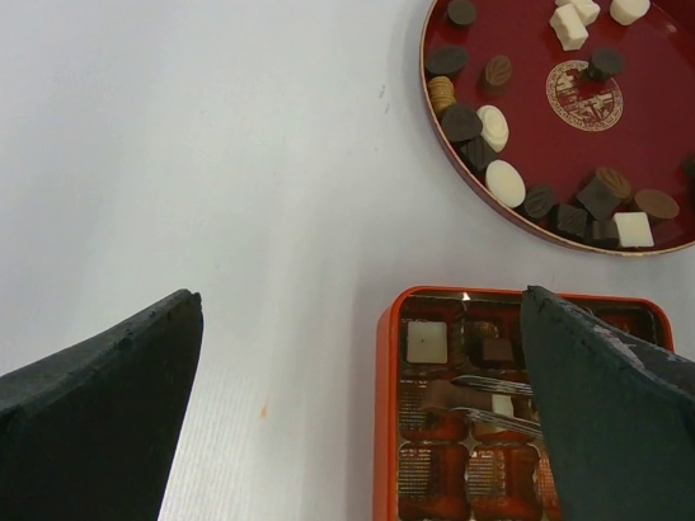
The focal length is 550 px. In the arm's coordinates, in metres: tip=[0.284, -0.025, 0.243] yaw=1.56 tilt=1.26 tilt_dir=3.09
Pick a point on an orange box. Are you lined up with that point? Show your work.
Orange box: at (431, 445)
Going straight down, the gripper lands at: (318, 385)
Error right in the picture ≈ 0.070 m
Error up in the picture ≈ -0.037 m
Picture right, in the arm's axes = (cos(yaw), sin(yaw)) = (cos(1.56), sin(1.56)) = (0.011, 1.000)
Picture up, in the arm's axes = (-sin(yaw), cos(yaw)) = (-1.000, 0.011)
Move = error right · picture right + error up · picture up = 0.070 · (0.011, 1.000) + (-0.037) · (-1.000, 0.011) = (0.038, 0.070) m
New position = tip + move = (0.284, -0.025) + (0.038, 0.070) = (0.322, 0.045) m
Length of the move = √(0.038² + 0.070²) = 0.080 m
Lined up (within 0.02 m)? 0.080 ≥ 0.02, so no
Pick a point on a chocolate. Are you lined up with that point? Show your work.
Chocolate: at (446, 62)
Going straight down, the gripper lands at: (318, 385)
Error right in the picture ≈ 0.095 m
Error up in the picture ≈ 0.249 m
Picture right, in the arm's axes = (cos(yaw), sin(yaw)) = (cos(1.56), sin(1.56)) = (0.011, 1.000)
Picture up, in the arm's axes = (-sin(yaw), cos(yaw)) = (-1.000, 0.011)
Move = error right · picture right + error up · picture up = 0.095 · (0.011, 1.000) + 0.249 · (-1.000, 0.011) = (-0.248, 0.098) m
New position = tip + move = (0.284, -0.025) + (-0.248, 0.098) = (0.036, 0.073) m
Length of the move = √((-0.248)² + 0.098²) = 0.267 m
Lined up (within 0.02 m)? 0.267 ≥ 0.02, so no
